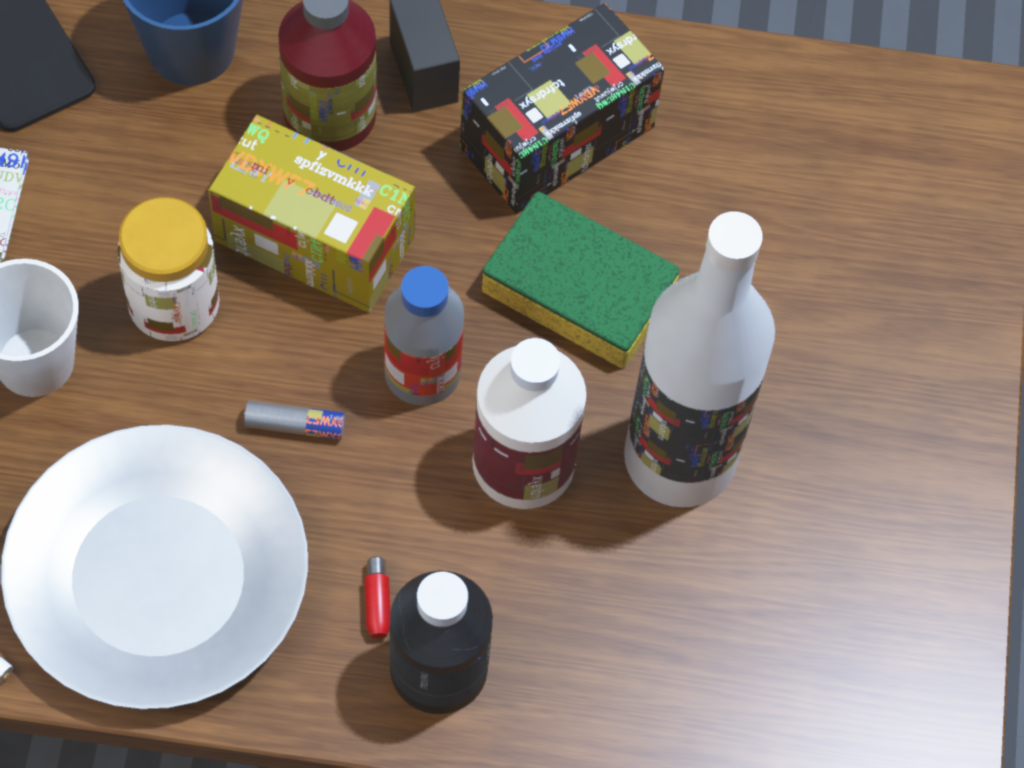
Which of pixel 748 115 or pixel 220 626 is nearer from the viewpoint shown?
pixel 220 626

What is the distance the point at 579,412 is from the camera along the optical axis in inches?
63.03

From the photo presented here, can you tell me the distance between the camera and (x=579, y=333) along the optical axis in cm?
172.6

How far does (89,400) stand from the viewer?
170.8cm

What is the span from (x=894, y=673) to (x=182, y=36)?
0.642 meters

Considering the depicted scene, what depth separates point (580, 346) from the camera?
68.58 inches

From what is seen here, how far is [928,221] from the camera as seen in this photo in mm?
1797

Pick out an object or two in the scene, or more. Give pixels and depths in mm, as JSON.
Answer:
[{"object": "box", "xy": [312, 213], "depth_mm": 1696}, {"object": "jar", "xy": [168, 269], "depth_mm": 1643}]

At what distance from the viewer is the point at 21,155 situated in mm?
1778

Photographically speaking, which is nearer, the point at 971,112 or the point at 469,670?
the point at 469,670

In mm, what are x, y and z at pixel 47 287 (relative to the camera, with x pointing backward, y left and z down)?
(-1682, 306, -64)

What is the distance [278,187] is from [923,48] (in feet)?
3.694

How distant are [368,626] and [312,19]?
0.402m

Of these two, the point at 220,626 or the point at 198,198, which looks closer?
the point at 220,626

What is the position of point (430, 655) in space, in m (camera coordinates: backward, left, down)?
(-1.540, 0.049, 0.164)

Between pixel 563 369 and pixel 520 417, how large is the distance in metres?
0.041

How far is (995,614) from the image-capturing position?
1.669m

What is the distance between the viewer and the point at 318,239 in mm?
1688
